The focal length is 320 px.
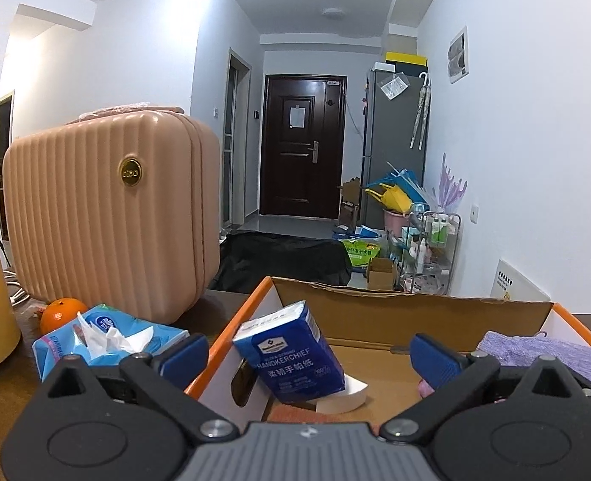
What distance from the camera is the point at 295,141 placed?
4402 mm

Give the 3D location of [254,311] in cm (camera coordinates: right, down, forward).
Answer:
(-3.4, 5.9, 25.7)

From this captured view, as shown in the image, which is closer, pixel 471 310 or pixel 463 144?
pixel 471 310

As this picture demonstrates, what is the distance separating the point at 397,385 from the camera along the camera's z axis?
258 millimetres

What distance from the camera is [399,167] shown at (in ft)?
8.771

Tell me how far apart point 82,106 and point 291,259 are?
9.302 ft

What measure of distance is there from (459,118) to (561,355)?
6.621 feet

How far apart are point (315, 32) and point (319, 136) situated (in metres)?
1.532

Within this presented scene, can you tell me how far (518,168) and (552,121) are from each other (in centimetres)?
30.7

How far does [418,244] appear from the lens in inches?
73.96

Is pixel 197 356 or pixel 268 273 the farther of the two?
pixel 268 273

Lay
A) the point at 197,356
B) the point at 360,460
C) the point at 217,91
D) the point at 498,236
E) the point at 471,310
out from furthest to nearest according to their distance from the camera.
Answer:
the point at 217,91
the point at 498,236
the point at 471,310
the point at 197,356
the point at 360,460

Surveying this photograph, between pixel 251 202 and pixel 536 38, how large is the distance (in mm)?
3991

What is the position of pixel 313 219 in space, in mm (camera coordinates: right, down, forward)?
(256, -305, 4638)

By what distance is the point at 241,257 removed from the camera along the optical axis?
3.805 ft

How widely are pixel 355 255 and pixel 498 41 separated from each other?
1798 mm

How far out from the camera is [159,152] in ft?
0.871

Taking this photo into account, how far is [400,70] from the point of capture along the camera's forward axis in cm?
253.1

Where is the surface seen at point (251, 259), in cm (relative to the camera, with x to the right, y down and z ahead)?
(-16.1, 6.7, 115.3)

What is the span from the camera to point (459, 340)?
11.59 inches

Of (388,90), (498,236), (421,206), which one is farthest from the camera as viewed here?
(388,90)

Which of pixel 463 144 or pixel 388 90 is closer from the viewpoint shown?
pixel 463 144

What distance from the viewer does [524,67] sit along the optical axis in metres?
0.919
